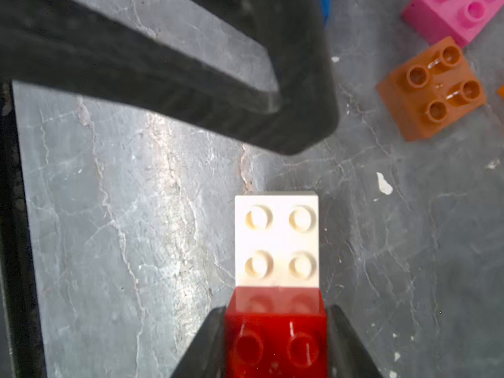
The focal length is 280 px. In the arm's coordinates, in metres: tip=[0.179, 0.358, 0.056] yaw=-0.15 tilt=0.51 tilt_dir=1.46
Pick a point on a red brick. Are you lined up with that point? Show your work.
Red brick: pixel (274, 349)
Where the gripper would land: (275, 321)
Gap right in the image ≈ -0.001 m
Gap up in the image ≈ -0.003 m
Image right, in the arm's axes = (cos(yaw), sin(yaw)) = (cos(-0.15), sin(-0.15)) = (0.989, -0.149)
Image up, in the arm's axes = (-sin(yaw), cos(yaw)) = (0.149, 0.989)
Move = gap right × image right + gap up × image up = -0.001 × (0.989, -0.149) + (-0.003) × (0.149, 0.989) = (-0.001, -0.003) m
Goal = tip + move = (0.179, 0.358) + (-0.001, -0.003) = (0.178, 0.355) m
Length of the move = √((-0.001)² + (-0.003)²) = 0.003 m
Lined up (within 0.02 m)? 0.003 < 0.02, so yes
